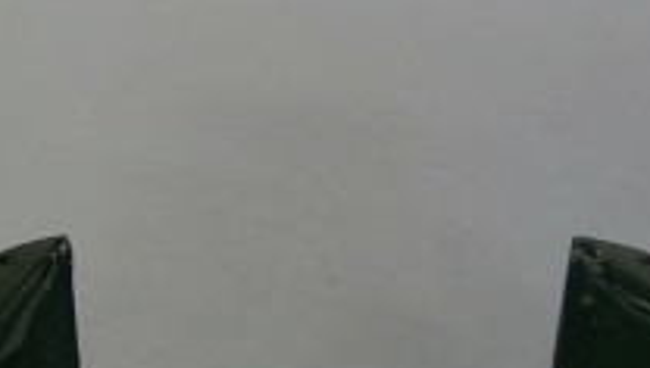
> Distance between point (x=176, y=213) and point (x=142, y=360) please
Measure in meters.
About 0.041 m.
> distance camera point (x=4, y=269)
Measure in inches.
3.2 in, roughly.
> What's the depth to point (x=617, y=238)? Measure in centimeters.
It's about 17.3 cm away.
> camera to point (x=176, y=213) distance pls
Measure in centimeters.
It's about 17.6 cm away.
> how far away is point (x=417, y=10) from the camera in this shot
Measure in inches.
Depth: 8.7 in.
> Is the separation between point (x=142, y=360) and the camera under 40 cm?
Yes.
